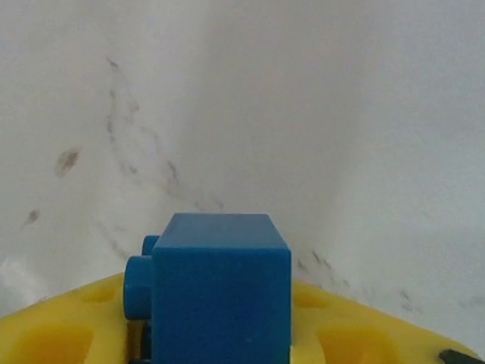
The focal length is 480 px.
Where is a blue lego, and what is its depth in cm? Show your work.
Location: (221, 290)
Edges: (123, 310), (290, 310)
Apparent size = 290 - 123 = 167 px
Actual size ≈ 2.4 cm
Distance = focal length × actual size / apparent size = 480 × 2.4 / 167 = 6.9 cm
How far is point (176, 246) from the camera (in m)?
0.07
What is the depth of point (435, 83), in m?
0.12
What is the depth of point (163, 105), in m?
0.12
